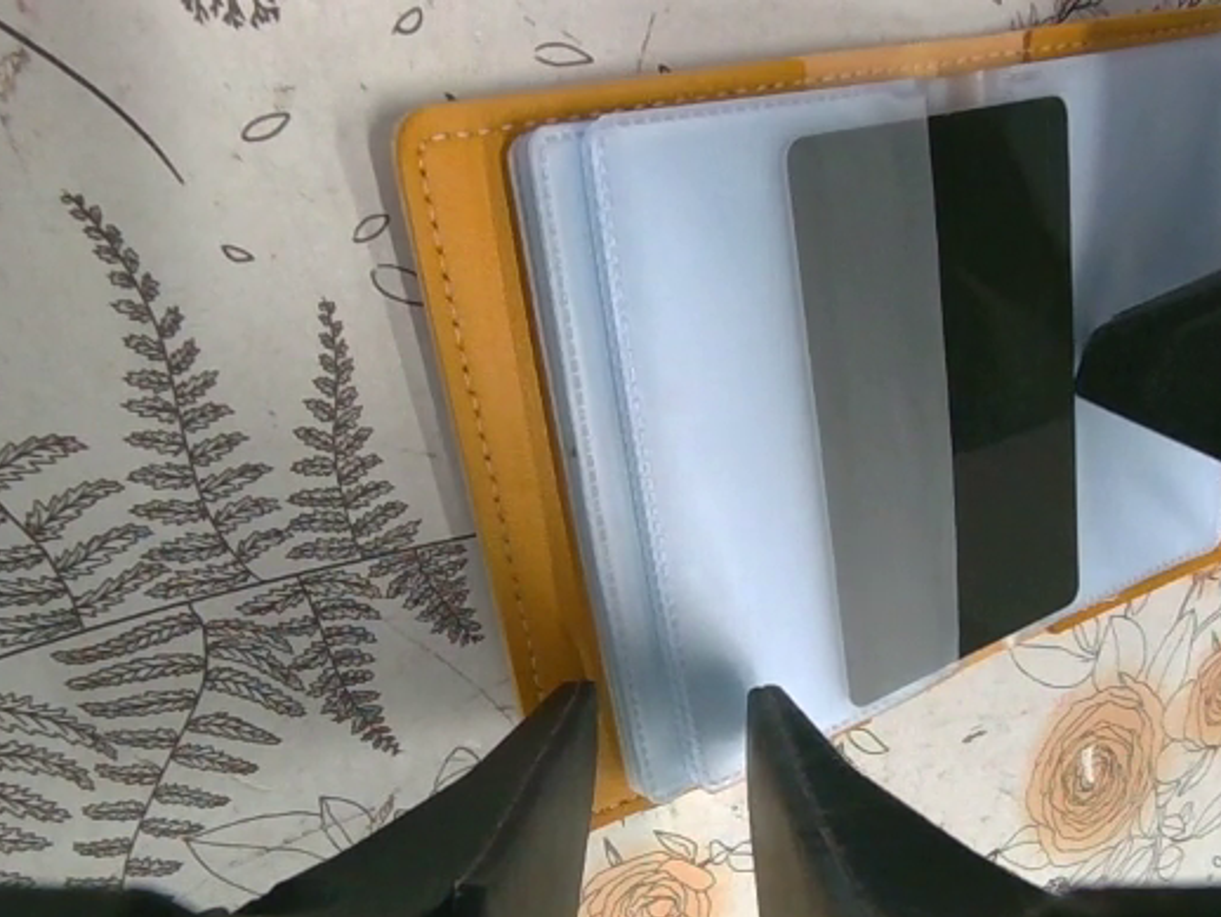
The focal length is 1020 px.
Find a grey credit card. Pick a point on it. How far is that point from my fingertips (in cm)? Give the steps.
Where the fingertips would meet: at (671, 704), depth ≈ 14.9 cm
Grey credit card: at (927, 199), depth ≈ 14.6 cm
Forward = object depth − fingertip depth = 14.6 − 14.9 = -0.3 cm
Right of the fingertips ≈ 3.7 cm
Down from the fingertips ≈ -7.3 cm
Straight-line distance = √(forward² + right² + down²) = √((-0.3)² + 3.7² + (-7.3)²) = 8.2 cm
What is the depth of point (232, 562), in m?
0.126
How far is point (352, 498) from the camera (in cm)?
13.1
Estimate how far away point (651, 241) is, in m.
0.129
